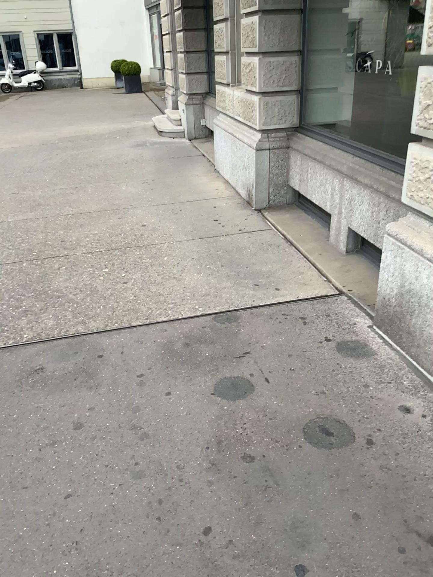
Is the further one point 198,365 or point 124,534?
point 198,365

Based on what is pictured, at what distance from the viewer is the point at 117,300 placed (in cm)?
313

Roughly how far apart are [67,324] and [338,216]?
2.10 meters

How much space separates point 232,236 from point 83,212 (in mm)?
1675

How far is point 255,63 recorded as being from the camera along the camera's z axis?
14.0 feet

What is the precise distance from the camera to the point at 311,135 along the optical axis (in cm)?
423

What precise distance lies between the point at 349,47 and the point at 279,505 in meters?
4.04

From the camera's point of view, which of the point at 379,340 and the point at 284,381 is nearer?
the point at 284,381

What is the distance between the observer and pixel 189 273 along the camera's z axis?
3420mm

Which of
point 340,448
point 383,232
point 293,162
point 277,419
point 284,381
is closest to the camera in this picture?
point 340,448

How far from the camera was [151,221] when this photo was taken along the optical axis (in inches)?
175

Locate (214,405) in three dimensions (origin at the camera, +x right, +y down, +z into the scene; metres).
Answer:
(-0.01, 0.53, 2.08)

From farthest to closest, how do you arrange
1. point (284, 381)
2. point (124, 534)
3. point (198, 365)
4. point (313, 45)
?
1. point (313, 45)
2. point (198, 365)
3. point (284, 381)
4. point (124, 534)

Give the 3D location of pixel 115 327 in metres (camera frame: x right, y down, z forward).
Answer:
(-0.59, 0.26, 2.82)

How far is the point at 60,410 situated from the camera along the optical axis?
214cm

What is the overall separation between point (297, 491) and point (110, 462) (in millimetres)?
699

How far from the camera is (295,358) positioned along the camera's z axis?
238cm

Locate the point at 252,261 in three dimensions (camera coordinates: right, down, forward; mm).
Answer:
(270, -151, 3510)

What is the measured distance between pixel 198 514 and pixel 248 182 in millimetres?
3597

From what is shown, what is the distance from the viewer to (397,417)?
194cm

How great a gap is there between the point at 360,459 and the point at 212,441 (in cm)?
56

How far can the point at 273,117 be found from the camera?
439 cm
